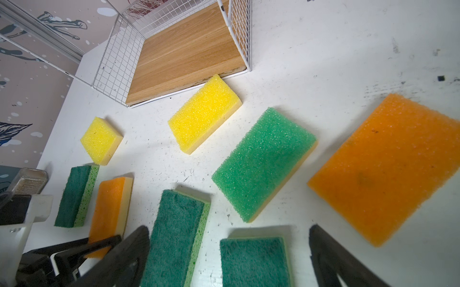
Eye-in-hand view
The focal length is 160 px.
Give your best guess for how wide the light green sponge seen at x=263, y=164 is. (Unit: cm) Digits only. Answer: 6.9
What's the span of the light green sponge seen at x=263, y=164 along its longest direction in cm? Digits only. Answer: 11.4
What distance is there between the orange sponge seen at x=388, y=168 and the light green sponge seen at x=263, y=164 in cm? Digits only. Answer: 10.8
